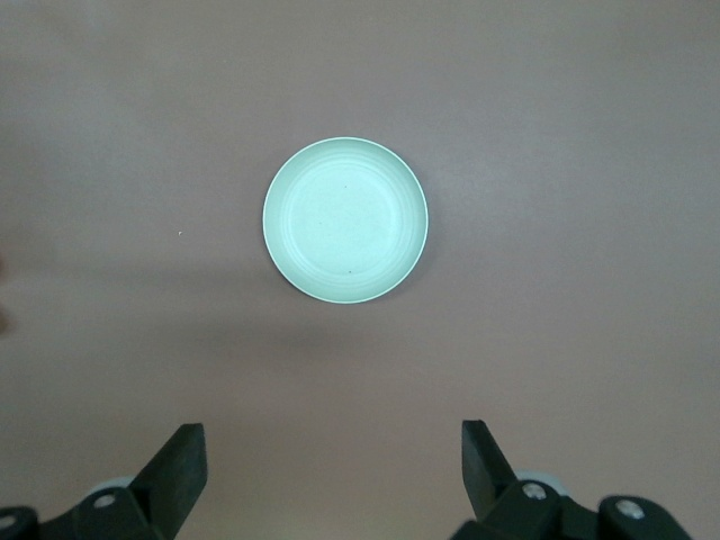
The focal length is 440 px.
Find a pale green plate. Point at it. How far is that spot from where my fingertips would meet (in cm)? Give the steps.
Where the fingertips would meet: at (334, 430), depth ≈ 16.4 cm
Pale green plate: at (345, 208), depth ≈ 61.2 cm
Forward = object depth − fingertip depth = 61.2 − 16.4 = 44.8 cm
Right of the fingertips ≈ -1.3 cm
Down from the fingertips ≈ -14.8 cm
Straight-line distance = √(forward² + right² + down²) = √(44.8² + (-1.3)² + (-14.8)²) = 47.2 cm
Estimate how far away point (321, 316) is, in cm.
63.4
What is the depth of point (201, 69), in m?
0.60
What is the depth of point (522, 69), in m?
0.59
